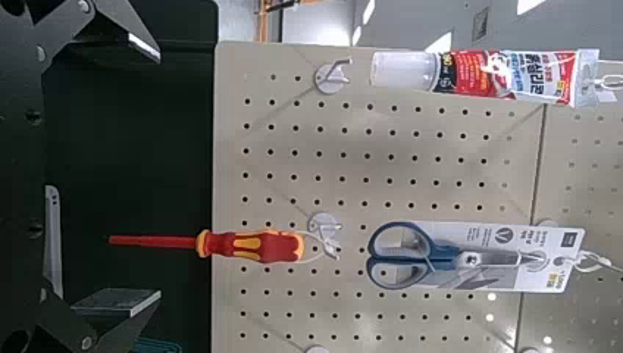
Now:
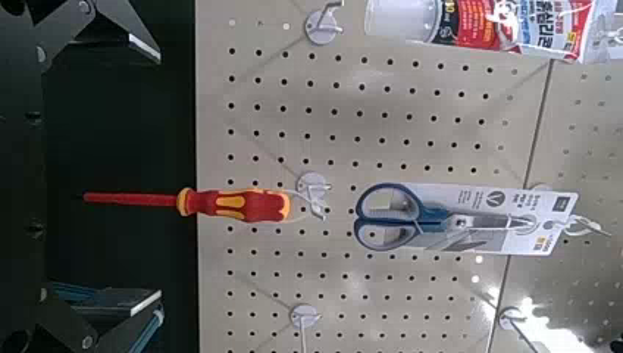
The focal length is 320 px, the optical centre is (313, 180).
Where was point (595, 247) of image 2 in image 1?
[609, 284]
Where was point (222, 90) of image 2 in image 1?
[238, 137]
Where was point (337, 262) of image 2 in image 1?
[349, 301]
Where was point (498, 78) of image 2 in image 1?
[497, 121]
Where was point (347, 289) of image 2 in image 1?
[360, 329]
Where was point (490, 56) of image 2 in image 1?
[486, 102]
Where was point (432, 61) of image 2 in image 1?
[433, 106]
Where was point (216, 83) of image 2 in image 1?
[232, 130]
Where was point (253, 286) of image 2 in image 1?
[265, 327]
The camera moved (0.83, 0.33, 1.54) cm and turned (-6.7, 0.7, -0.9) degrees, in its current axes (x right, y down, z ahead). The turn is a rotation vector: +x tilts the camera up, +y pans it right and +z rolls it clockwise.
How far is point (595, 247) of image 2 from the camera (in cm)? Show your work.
Match in image 1: (609, 284)
Lens distortion: small
Corrected for the turn = (609, 284) rotated by (6.7, -0.7, 0.9) degrees = (592, 247)
Shift in x = 592 − 595 = -3 px, too small to triangulate
Depth ≈ 41.5 cm
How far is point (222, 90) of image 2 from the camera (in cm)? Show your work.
Match in image 1: (238, 137)
Lens distortion: small
Corrected for the turn = (238, 137) rotated by (6.7, -0.7, 0.9) degrees = (233, 97)
Shift in x = 233 − 222 = 11 px
Pixels from centre = 233 − 313 = -80 px
Depth = (focal length × move right − pixels from centre × move ahead) ÷ shift = (320 × 0.83 − (-80) × 1.54) ÷ 11 = (265.6 − (-123.2)) ÷ 11 = 388.8 ÷ 11 = 35.3 cm
